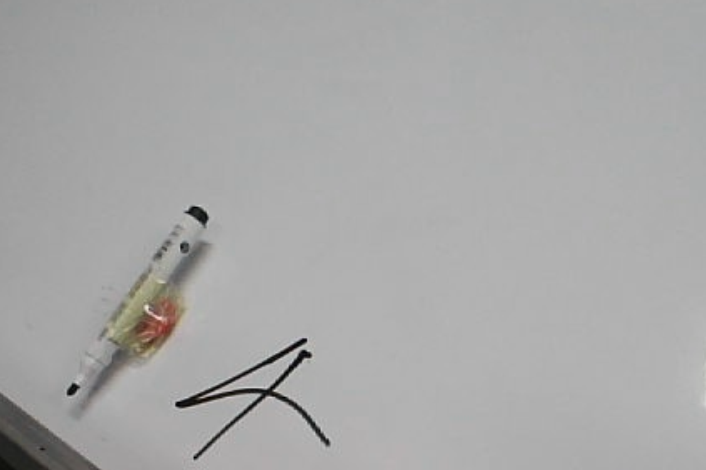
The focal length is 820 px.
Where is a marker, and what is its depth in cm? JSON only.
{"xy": [146, 317], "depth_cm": 46.6}
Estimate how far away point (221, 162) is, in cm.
51.9
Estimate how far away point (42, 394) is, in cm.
49.5
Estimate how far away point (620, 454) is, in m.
0.341
